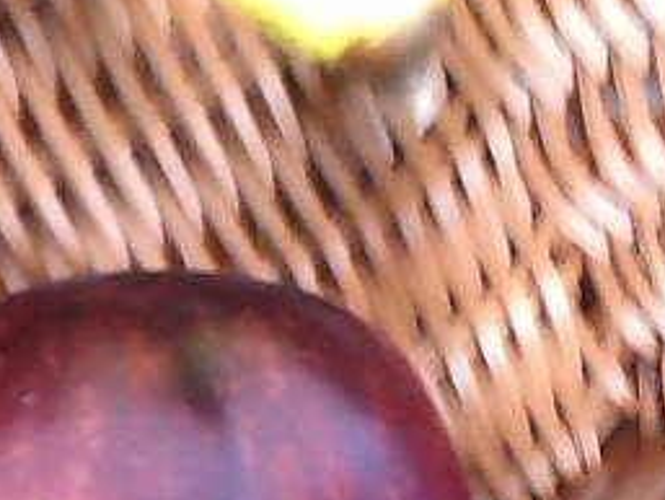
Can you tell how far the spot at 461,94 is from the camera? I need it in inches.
The spot at 461,94 sits about 6.1in away.

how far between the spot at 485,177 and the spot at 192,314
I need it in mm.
I get 69mm.

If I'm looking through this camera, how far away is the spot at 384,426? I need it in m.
0.095m, roughly.

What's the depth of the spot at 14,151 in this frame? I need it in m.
The camera is 0.145m from the spot at 14,151.

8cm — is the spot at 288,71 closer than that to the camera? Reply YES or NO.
NO

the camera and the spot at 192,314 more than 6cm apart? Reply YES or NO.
YES

